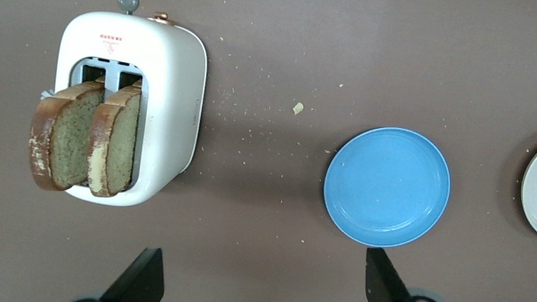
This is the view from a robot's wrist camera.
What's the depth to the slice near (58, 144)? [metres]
0.326 metres, roughly.

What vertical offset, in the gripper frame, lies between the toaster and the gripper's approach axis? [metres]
It's 0.127 metres up.

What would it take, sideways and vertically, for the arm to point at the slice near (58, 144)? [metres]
0.209 metres to the left and 0.030 metres up in the gripper frame.

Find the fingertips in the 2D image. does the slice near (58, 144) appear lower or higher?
In the 2D image, the slice near (58, 144) appears higher than the fingertips.

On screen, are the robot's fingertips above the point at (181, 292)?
Yes.

